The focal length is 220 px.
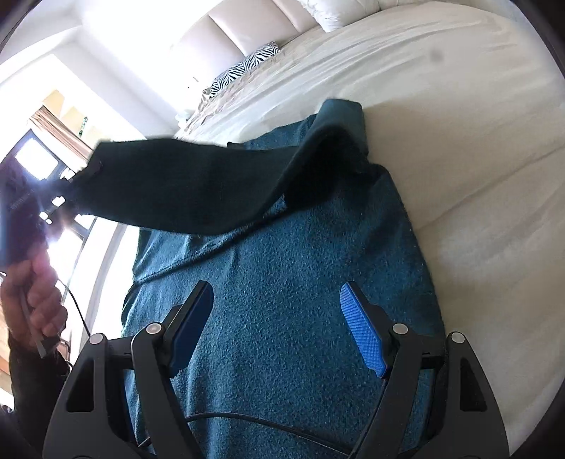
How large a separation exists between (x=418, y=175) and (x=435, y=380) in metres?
0.173

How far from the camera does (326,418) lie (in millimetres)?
107

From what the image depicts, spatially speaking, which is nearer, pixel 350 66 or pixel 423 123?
pixel 423 123

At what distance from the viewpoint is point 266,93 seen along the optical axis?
57.7 centimetres

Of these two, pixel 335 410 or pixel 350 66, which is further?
pixel 350 66

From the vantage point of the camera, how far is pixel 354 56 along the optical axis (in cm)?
38.6

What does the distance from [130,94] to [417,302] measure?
9.698ft

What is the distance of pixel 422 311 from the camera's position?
0.113 metres

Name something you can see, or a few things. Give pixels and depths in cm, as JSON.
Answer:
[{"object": "teal sweater", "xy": [283, 318], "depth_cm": 17.7}]

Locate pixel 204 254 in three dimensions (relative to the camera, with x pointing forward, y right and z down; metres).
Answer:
(0.284, -0.096, 0.027)

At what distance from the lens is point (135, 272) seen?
1.305ft

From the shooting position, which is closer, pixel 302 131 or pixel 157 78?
pixel 302 131

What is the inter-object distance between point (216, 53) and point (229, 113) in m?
1.377

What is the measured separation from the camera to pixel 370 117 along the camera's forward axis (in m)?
0.247

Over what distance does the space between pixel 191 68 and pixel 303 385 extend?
231.0 cm

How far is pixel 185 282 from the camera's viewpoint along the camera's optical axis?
281 millimetres

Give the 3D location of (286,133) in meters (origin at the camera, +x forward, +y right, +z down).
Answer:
(0.322, 0.015, -0.158)

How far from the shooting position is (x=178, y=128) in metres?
2.182
